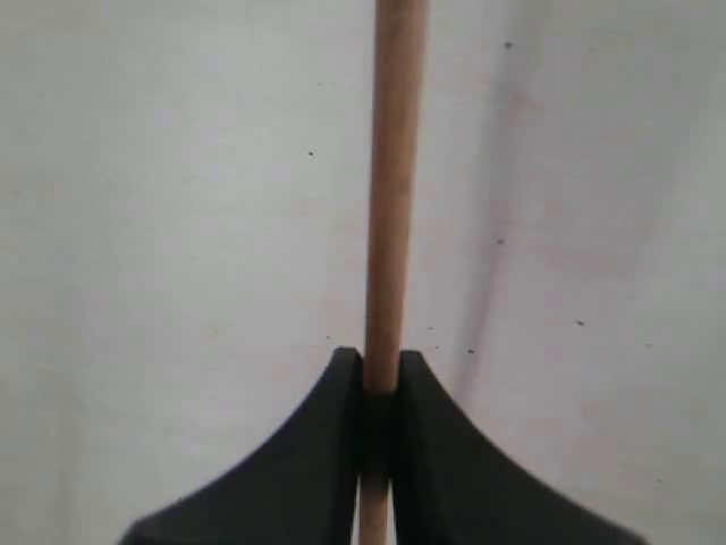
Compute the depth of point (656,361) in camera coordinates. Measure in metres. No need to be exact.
about 0.24 metres
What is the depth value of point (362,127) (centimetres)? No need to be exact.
about 22 centimetres
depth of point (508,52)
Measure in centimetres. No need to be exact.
about 21 centimetres
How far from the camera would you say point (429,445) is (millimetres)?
about 79 millimetres
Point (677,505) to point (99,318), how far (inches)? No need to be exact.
about 11 inches
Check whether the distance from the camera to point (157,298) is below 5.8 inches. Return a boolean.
false
